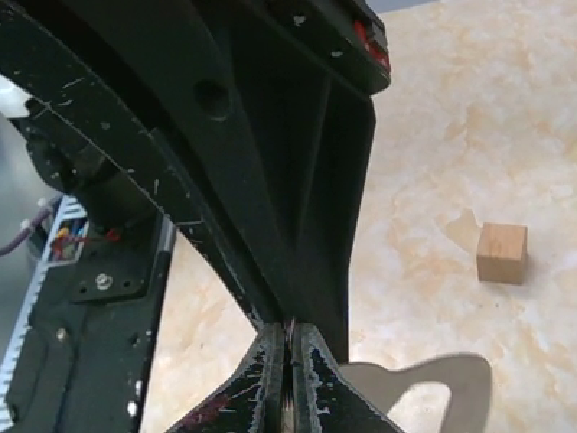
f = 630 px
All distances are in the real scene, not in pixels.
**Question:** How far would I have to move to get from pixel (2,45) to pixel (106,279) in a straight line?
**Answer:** approx. 41 centimetres

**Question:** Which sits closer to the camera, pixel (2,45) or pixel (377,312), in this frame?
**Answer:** pixel (2,45)

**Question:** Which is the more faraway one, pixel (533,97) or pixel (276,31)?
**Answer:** pixel (533,97)

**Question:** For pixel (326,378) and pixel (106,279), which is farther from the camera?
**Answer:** pixel (106,279)

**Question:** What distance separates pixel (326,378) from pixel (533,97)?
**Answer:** approx. 51 centimetres

